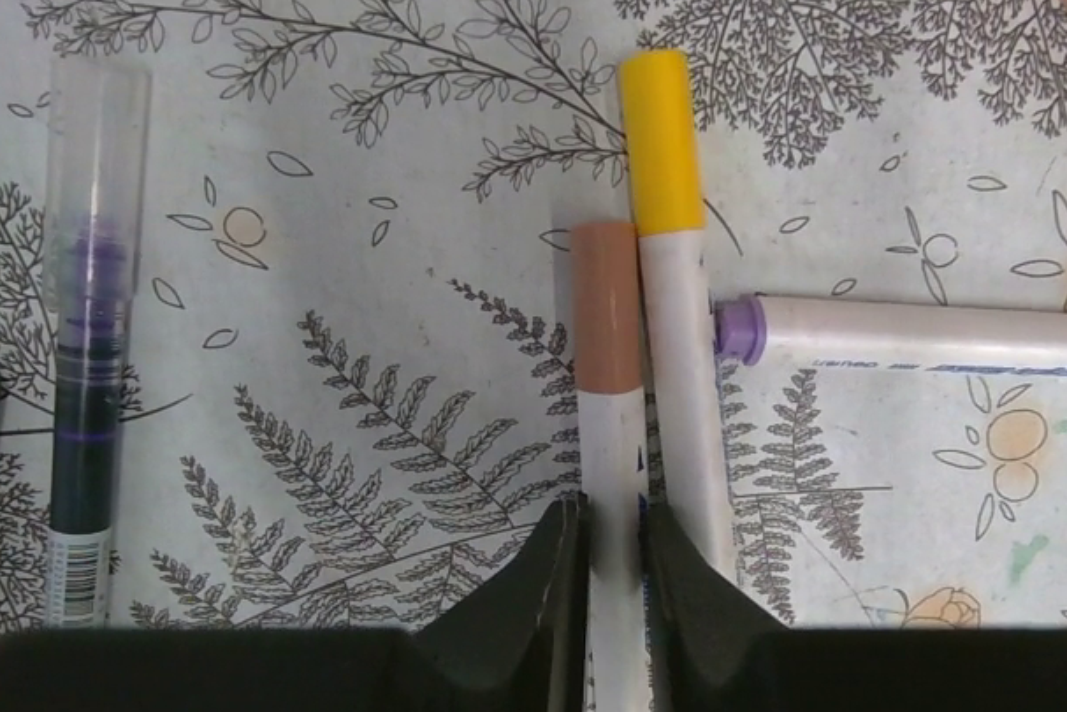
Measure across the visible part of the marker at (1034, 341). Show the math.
Real size ~ 1.2 cm
Edges: (1033, 377), (1036, 312)
Size in pixels = sqrt((1036 - 1033)**2 + (377 - 312)**2) = 65 px
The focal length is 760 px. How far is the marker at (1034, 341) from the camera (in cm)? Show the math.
Distance = focal length * real size / size in pixels = 760 * 1.2 / 65 = 14.0 cm
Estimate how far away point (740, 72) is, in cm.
13.8
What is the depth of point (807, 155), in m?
0.141
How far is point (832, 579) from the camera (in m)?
0.158
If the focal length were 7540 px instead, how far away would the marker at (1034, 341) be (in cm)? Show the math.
Distance = focal length * real size / size in pixels = 7540 * 1.2 / 65 = 139.2 cm
